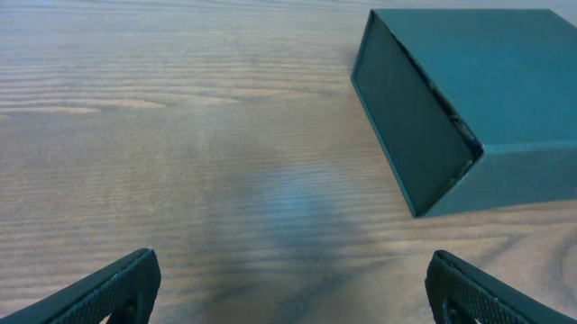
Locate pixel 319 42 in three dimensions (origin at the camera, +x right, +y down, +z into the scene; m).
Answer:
(0.037, -0.155, 0.379)

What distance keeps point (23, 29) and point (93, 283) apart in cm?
43.0

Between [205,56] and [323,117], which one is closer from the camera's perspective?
[323,117]

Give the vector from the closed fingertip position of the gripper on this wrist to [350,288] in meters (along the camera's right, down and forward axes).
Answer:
(0.041, 0.052, 0.103)

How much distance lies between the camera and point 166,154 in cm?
25.2

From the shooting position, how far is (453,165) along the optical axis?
0.18m

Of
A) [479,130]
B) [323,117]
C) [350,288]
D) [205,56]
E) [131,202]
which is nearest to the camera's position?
[479,130]

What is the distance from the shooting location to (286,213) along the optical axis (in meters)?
0.23

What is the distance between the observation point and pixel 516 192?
0.22 metres

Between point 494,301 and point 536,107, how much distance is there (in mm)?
184

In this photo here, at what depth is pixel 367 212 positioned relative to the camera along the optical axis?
234 millimetres

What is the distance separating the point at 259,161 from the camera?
0.840ft

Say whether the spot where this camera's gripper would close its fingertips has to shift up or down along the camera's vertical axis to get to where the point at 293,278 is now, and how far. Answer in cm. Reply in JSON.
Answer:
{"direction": "down", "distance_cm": 4.6}

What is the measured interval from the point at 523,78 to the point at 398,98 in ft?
0.28

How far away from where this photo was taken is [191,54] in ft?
1.12

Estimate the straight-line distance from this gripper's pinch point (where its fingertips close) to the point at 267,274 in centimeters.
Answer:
11.3

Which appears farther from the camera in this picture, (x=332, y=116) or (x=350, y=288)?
(x=332, y=116)

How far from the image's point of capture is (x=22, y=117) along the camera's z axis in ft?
0.87

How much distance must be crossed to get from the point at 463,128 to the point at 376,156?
0.10 metres

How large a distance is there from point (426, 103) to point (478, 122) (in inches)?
1.54

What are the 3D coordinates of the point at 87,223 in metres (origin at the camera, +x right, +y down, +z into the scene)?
(-0.148, 0.045, 0.210)

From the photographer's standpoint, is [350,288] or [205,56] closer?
[350,288]

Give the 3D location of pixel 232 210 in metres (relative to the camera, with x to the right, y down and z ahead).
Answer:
(-0.045, 0.037, 0.226)

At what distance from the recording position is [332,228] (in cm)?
22.4

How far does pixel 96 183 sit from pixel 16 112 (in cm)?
12.2

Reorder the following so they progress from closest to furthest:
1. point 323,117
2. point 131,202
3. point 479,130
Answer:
1. point 479,130
2. point 131,202
3. point 323,117

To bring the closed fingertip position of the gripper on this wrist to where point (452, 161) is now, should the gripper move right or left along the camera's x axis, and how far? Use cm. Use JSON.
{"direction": "right", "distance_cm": 10.4}
